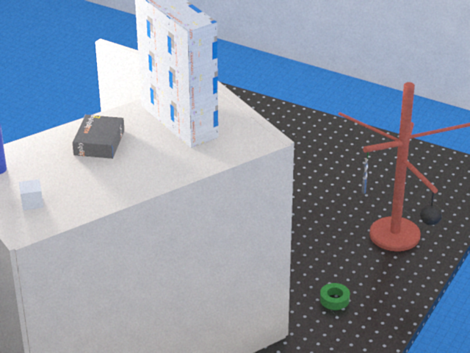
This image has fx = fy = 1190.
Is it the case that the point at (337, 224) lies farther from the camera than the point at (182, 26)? Yes.
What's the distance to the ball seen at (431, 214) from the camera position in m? 2.31 m from the camera.
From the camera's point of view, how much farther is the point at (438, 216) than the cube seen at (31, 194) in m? It's 0.46 m farther away.
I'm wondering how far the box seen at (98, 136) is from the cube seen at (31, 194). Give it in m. Around 0.19 m.
